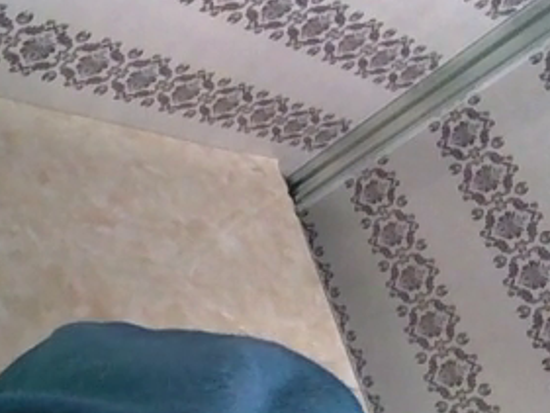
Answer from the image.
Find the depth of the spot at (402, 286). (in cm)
It's roughly 94.3 centimetres from the lens.
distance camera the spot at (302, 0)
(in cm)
It's roughly 72.7 centimetres from the lens.
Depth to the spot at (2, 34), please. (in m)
Its depth is about 0.626 metres.
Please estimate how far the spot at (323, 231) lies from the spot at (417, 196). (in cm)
That's roughly 14.1 centimetres.
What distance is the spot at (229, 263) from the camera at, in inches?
Roughly 32.2 inches from the viewpoint.
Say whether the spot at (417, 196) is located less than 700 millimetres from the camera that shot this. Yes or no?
no
